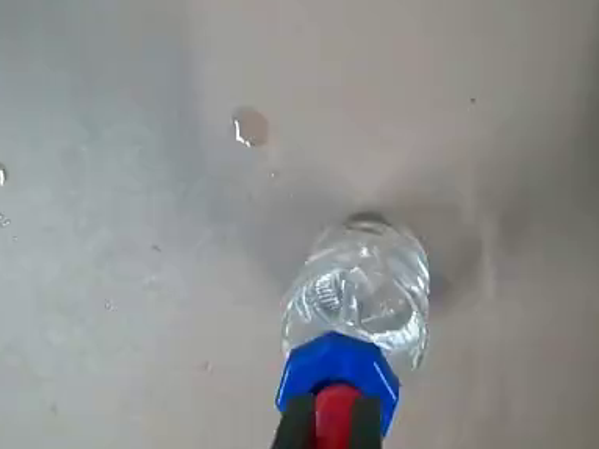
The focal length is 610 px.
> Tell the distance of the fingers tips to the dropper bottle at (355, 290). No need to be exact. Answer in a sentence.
Measured from the fingertips, the dropper bottle at (355, 290) is 63 mm away.
